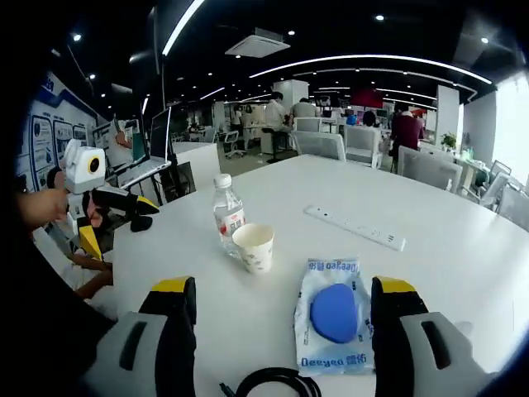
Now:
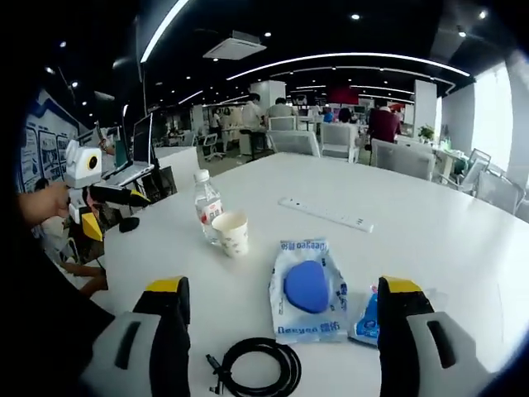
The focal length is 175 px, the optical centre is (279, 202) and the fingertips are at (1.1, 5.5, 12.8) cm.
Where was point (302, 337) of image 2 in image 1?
[326, 370]
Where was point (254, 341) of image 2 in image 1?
[273, 371]
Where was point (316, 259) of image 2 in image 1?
[346, 282]
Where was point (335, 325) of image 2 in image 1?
[362, 357]
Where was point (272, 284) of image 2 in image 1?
[298, 310]
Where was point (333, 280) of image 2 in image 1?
[363, 307]
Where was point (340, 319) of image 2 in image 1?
[367, 351]
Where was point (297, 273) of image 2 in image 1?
[325, 297]
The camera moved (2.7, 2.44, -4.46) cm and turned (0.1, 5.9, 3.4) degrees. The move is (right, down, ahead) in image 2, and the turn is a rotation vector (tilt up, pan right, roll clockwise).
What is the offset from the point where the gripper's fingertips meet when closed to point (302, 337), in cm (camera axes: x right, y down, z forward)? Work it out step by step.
In image 1: (326, 370)
Lens distortion: too large to triangulate
Depth by eye ≈ 19.1 cm
Right of the camera ≈ 3.2 cm
Down from the camera ≈ 19.0 cm
Offset = (right, down, depth) - fingertips = (3.2, 19.0, 19.1) - (1.1, 5.5, 12.8) = (2.1, 13.5, 6.3) cm
Between the fingers? no
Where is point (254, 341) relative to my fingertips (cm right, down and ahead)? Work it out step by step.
In image 1: (273, 371)
Lens distortion: too large to triangulate
Depth by eye ≈ 19.5 cm
Right of the camera ≈ -3.7 cm
Down from the camera ≈ 20.4 cm
Offset = (right, down, depth) - fingertips = (-3.7, 20.4, 19.5) - (1.1, 5.5, 12.8) = (-4.8, 14.9, 6.7) cm
Between the fingers? no
